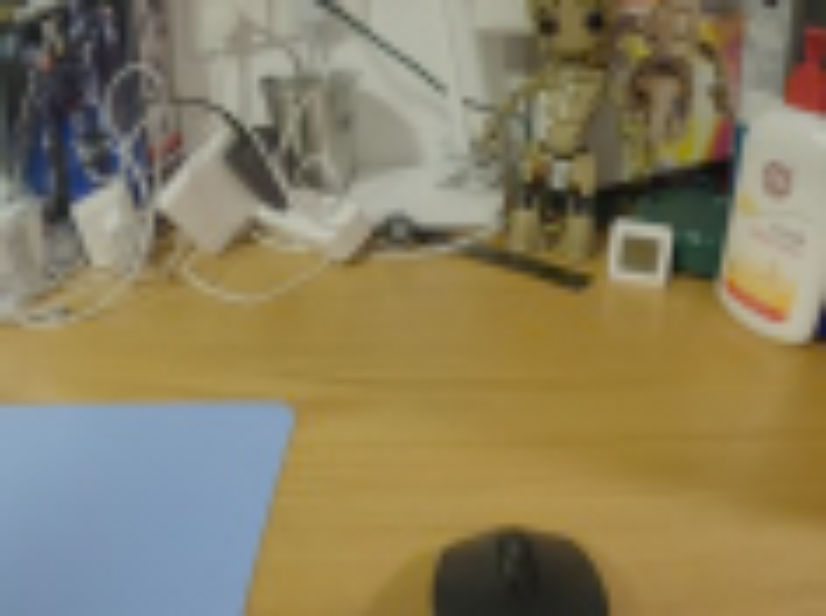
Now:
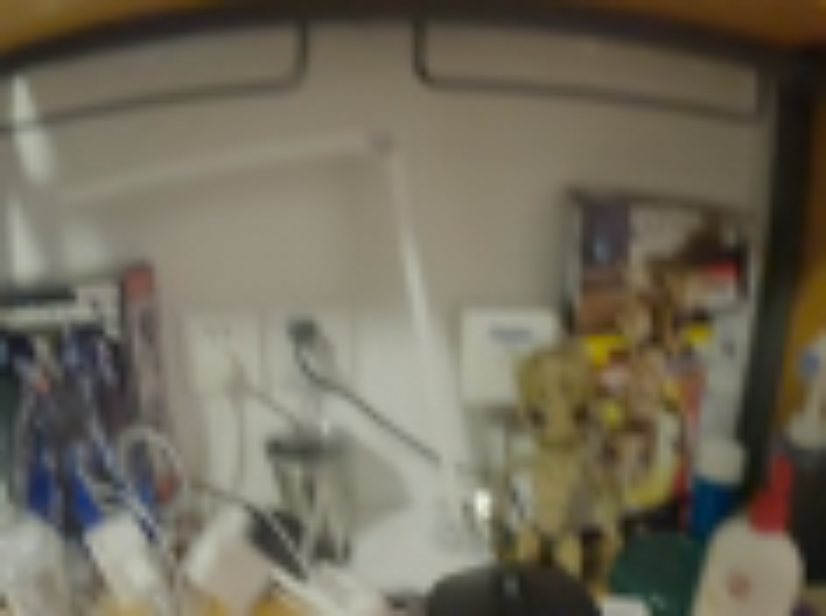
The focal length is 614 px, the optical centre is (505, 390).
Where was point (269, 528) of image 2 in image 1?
[247, 143]
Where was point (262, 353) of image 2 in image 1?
[269, 4]
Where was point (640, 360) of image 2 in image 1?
out of view
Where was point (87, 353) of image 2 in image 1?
[91, 21]
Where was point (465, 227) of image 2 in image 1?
out of view
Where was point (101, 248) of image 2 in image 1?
out of view
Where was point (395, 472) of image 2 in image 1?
[404, 124]
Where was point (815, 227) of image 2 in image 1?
out of view
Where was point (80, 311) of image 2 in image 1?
out of view
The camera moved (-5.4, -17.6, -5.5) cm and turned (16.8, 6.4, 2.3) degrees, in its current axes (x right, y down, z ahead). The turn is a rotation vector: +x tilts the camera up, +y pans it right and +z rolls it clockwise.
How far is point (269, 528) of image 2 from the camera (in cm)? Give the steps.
Same point in image 1: (247, 143)
Lens distortion: too large to triangulate
Depth by eye ≈ 49.0 cm
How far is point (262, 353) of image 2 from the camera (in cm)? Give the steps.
Same point in image 1: (269, 4)
Lens distortion: too large to triangulate
Depth by eye ≈ 58.6 cm
